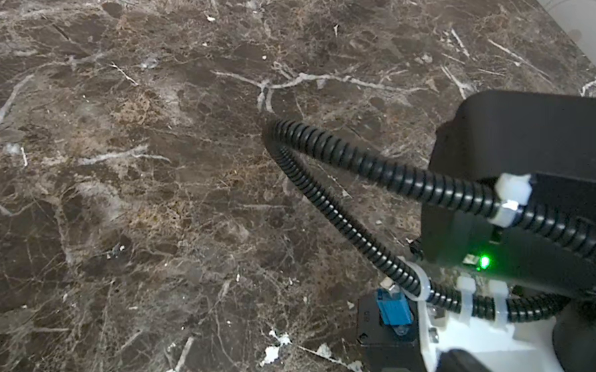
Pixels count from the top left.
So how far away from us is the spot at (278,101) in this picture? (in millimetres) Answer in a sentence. The camera sees the spot at (278,101) at a depth of 368 millimetres.
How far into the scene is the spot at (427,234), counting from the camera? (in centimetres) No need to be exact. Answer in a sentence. The camera is separated from the spot at (427,234) by 21 centimetres.
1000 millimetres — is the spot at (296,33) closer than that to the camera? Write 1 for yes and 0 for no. 1
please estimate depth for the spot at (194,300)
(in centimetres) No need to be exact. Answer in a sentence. The camera is separated from the spot at (194,300) by 27 centimetres.
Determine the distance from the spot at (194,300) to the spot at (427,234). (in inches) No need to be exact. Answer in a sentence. In the real scene, the spot at (194,300) and the spot at (427,234) are separated by 5 inches, point to point.
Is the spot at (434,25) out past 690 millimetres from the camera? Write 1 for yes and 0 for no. 0
